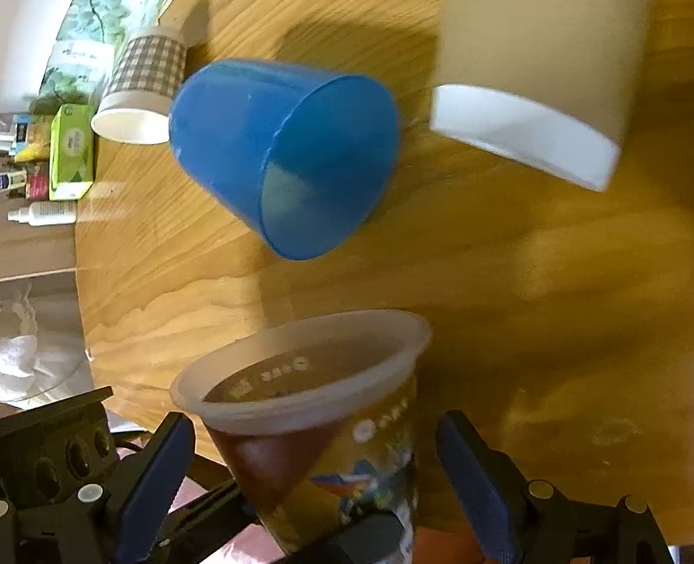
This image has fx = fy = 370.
1. What's the distance from my viewpoint to the point at (97, 211)? No need to be exact.
It's about 41 centimeters away.
2. Tell me the distance from the viewpoint to the point at (51, 378). No need to be exact.
Maybe 54 centimeters.
3. Camera distance of the point at (407, 190)? No need to be exact.
14 centimeters from the camera.
4. What depth would a depth sensor at the camera report for the point at (261, 120)? No need to be exact.
Looks like 10 centimeters.
5. Between the point at (261, 120) and the point at (51, 378), how far is it? No need to be exact.
About 75 centimeters apart.
